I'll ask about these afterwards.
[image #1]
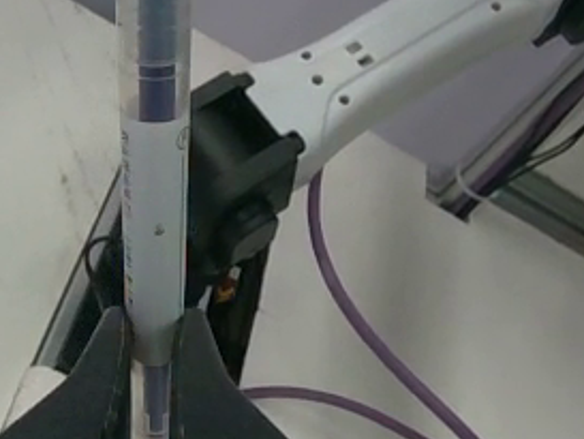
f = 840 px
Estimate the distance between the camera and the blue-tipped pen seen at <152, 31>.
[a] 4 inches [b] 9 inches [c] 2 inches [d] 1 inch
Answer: a
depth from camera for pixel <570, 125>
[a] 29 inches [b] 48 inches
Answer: a
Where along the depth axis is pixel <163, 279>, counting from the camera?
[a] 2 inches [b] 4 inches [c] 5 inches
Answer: c
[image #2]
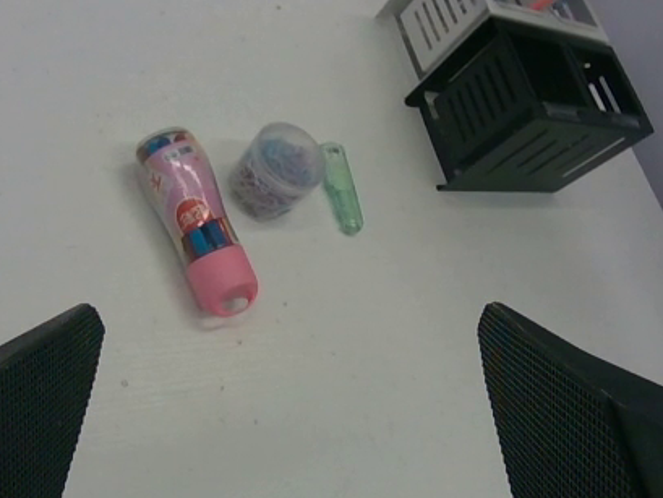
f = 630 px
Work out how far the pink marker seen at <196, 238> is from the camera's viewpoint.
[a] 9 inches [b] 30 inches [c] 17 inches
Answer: c
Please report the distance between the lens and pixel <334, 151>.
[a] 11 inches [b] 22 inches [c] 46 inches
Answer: b
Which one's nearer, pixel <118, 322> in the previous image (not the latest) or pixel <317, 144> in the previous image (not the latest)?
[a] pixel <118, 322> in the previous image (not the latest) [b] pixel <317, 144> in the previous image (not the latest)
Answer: a
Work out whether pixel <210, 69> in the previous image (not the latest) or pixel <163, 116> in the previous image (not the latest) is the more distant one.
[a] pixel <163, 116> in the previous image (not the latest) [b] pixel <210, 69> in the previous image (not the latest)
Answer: b
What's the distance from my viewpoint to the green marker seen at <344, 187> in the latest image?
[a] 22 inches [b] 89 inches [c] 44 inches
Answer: a
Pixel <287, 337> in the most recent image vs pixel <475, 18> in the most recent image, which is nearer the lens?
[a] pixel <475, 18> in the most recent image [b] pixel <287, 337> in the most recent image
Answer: b
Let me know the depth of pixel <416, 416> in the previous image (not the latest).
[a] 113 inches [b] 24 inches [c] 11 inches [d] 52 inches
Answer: b
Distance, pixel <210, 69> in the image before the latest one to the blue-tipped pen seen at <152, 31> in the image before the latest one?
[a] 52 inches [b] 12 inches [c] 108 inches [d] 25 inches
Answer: d
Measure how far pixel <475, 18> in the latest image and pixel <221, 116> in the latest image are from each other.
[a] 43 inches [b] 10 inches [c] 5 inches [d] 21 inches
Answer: b
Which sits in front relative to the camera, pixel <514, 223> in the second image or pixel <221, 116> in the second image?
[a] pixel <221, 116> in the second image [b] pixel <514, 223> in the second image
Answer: a
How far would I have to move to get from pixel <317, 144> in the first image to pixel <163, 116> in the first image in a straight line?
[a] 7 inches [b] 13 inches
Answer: b
